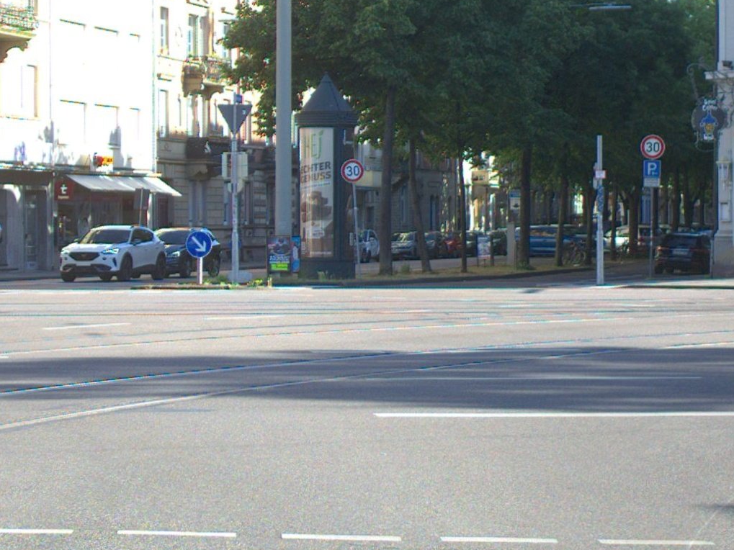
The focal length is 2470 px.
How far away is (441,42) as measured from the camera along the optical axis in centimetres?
7163

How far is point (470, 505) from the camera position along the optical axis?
1222 centimetres

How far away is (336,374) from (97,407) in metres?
3.78

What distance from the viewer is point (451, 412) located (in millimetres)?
17339

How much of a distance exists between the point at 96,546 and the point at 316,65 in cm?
5976

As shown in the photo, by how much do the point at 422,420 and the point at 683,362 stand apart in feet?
21.1

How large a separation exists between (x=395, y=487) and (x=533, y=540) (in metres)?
1.88

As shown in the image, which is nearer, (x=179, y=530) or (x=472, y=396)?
(x=179, y=530)

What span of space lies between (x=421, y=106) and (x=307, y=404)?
56.1 metres

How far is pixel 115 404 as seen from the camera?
17.5 meters

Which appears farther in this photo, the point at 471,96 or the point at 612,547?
the point at 471,96

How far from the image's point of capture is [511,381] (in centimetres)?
2001

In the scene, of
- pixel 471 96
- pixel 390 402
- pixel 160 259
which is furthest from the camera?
pixel 471 96

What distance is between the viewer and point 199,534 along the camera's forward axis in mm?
11084

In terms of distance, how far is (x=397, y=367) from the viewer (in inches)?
849

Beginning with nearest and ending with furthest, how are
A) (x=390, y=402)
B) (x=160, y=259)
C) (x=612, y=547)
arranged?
(x=612, y=547), (x=390, y=402), (x=160, y=259)

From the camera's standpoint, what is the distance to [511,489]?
12.8 meters

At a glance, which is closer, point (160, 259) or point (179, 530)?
point (179, 530)

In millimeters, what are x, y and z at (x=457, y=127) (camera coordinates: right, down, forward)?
(2789, -4534, 76507)

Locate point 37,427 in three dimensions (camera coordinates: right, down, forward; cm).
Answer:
(-210, 97, 1563)

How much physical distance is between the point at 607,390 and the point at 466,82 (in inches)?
1947

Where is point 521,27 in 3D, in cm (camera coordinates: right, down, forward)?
(431, -690, 6928)

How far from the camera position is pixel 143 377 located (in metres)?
20.3
